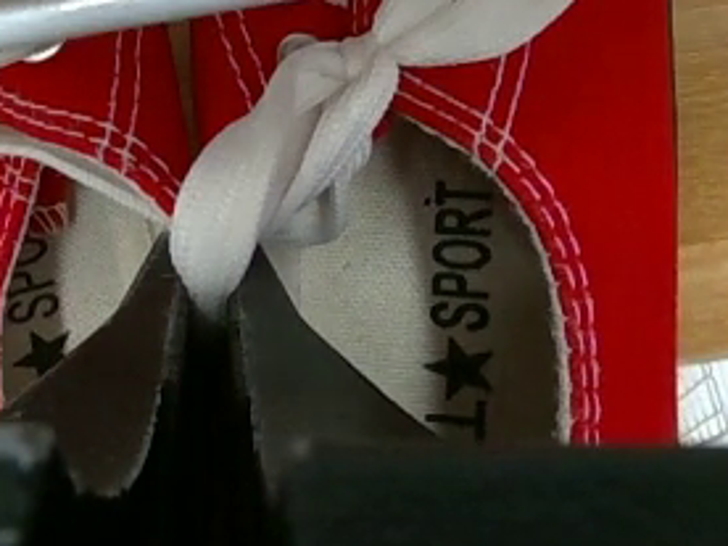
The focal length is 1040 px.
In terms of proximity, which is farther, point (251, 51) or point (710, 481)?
point (251, 51)

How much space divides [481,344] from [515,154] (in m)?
0.03

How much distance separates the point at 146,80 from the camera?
141mm

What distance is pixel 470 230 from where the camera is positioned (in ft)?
0.50

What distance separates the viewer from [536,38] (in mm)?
144

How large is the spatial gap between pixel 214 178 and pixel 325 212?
0.075 feet

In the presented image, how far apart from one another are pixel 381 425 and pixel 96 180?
0.07 m

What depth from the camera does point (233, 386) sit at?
94 millimetres

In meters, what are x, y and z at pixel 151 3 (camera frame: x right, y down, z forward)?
(-0.015, -0.019, 0.070)

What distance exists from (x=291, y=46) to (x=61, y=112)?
0.03m

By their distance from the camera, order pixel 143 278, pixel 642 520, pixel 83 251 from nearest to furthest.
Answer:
pixel 642 520, pixel 143 278, pixel 83 251

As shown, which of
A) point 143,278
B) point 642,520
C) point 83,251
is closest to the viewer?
point 642,520

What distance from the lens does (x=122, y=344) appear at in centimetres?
10.1

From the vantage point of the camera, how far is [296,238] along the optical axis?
0.14m

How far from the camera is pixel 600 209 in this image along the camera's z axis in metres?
0.15

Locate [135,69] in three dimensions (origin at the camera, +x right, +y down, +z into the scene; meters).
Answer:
(-0.032, -0.028, 0.141)

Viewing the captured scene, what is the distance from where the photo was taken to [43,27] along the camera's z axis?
0.07m

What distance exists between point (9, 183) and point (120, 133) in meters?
0.02

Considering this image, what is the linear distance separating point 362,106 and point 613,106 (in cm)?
3.7

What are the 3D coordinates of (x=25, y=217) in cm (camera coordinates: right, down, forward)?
(-5.0, -0.8, 15.0)

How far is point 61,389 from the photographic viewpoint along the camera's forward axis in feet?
0.29

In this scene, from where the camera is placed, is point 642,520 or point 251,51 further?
point 251,51
